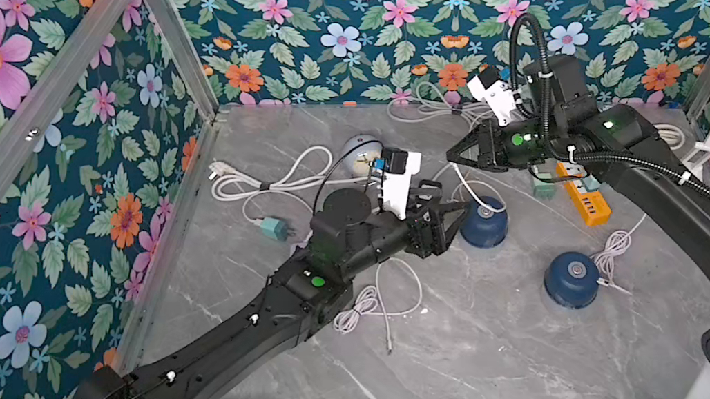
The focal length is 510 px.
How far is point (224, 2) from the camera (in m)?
1.040
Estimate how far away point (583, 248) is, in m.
0.990
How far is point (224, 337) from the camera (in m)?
0.502
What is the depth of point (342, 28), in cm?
109.8
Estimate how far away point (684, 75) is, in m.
1.206
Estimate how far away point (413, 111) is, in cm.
121.7
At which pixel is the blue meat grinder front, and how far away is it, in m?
(570, 277), 0.829 m
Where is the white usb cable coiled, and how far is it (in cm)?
(617, 242), 96.6 cm
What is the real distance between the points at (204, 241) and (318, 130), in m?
0.355
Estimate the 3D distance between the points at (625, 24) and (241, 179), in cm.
89.0
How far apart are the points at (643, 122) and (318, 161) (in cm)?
74.2
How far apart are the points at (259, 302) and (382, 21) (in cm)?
70.3
